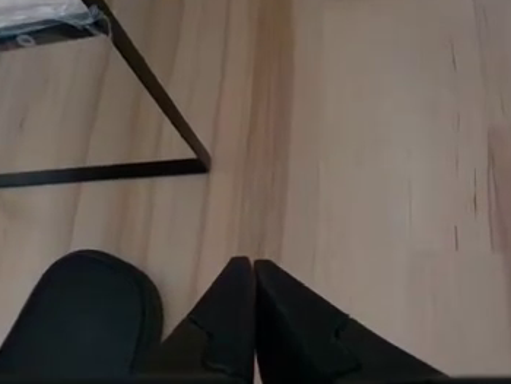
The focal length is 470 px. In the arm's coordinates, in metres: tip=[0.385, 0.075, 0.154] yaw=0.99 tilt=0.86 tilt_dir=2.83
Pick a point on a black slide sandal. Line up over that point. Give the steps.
Black slide sandal: at (86, 327)
Going straight down, the gripper lands at: (320, 371)
Offset right in the image ≈ -0.123 m
Offset up in the image ≈ 0.025 m
Image right, in the arm's axes = (cos(yaw), sin(yaw)) = (cos(0.99), sin(0.99)) = (0.549, 0.836)
Image up, in the arm's axes = (-sin(yaw), cos(yaw)) = (-0.836, 0.549)
Move = offset right · image right + offset up · image up = -0.123 · (0.549, 0.836) + 0.025 · (-0.836, 0.549) = (-0.088, -0.089) m
New position = tip + move = (0.385, 0.075) + (-0.088, -0.089) = (0.297, -0.014) m
Distance to move = √((-0.088)² + (-0.089)²) = 0.125 m
Lined up before moving (within 0.02 m)? 0.125 ≥ 0.02, so no
